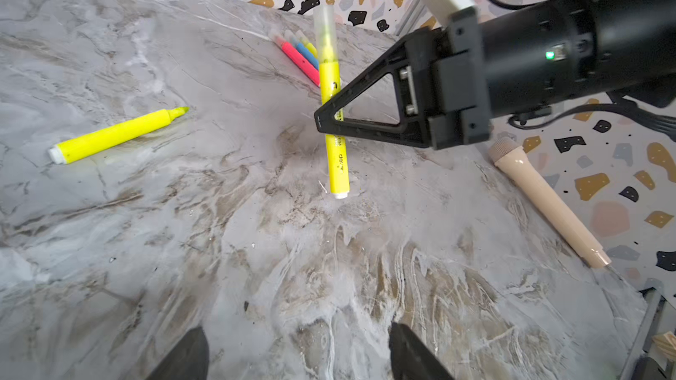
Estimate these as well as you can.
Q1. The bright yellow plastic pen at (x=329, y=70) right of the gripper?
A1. yes

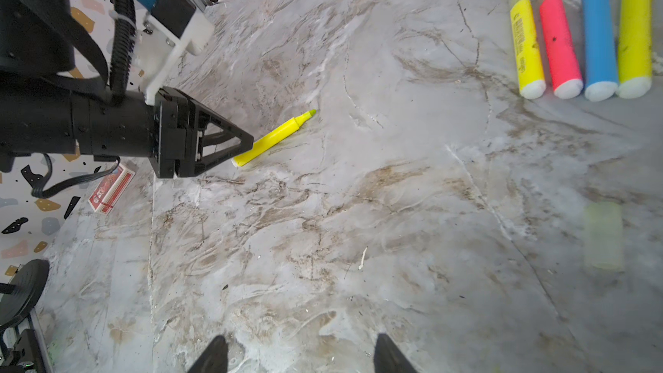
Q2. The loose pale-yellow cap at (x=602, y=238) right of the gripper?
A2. yes

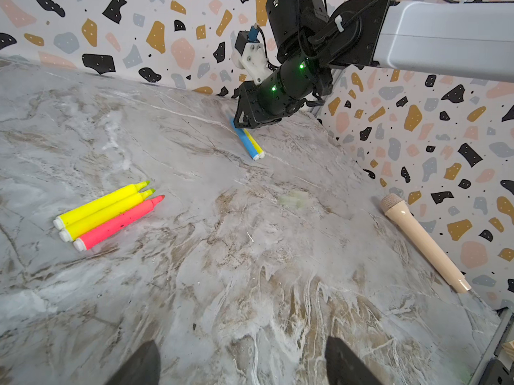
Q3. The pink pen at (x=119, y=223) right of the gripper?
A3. no

